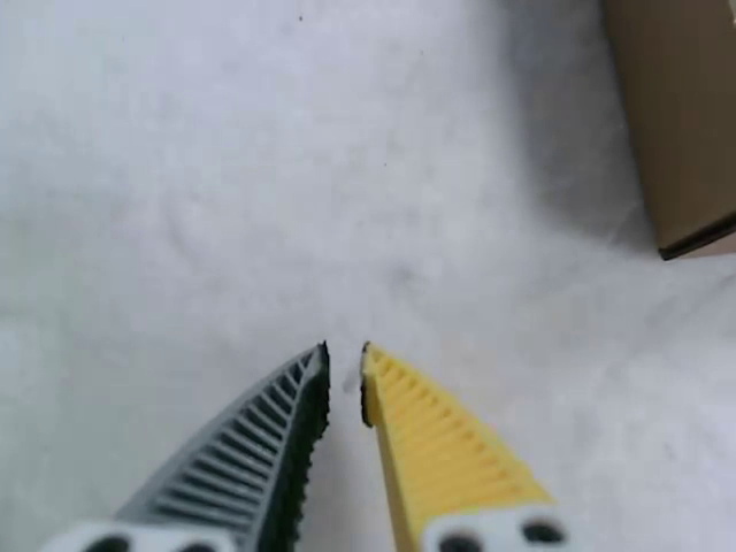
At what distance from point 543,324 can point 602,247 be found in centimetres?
3.3

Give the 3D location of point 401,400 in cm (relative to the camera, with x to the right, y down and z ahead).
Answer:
(0.8, 2.7, 11.2)

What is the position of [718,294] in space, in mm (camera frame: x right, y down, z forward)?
(112, 6, 166)

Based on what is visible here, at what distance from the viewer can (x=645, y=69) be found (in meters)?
0.163

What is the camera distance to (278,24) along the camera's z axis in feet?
0.641

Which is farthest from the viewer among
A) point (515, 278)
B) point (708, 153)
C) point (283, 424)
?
point (515, 278)

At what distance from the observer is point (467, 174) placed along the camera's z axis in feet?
0.595

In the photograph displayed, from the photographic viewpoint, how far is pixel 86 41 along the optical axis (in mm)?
198

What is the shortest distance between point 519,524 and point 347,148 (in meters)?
0.139

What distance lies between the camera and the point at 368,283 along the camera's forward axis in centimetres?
17.4

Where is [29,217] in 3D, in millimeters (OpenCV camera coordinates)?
(-119, -21, 184)

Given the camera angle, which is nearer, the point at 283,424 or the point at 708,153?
the point at 283,424

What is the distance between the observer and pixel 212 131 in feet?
0.618

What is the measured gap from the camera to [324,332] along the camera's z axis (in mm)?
170

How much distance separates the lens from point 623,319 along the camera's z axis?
0.167 metres

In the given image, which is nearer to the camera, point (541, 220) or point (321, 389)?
point (321, 389)

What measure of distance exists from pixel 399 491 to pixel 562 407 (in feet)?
0.297

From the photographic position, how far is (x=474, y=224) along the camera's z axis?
0.581 feet

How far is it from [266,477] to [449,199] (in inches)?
4.61

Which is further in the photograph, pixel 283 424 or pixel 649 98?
pixel 649 98

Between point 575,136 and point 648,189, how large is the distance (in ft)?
0.099

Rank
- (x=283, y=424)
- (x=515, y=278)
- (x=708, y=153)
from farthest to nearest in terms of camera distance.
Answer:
1. (x=515, y=278)
2. (x=708, y=153)
3. (x=283, y=424)

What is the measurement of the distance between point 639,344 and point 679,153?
59 mm
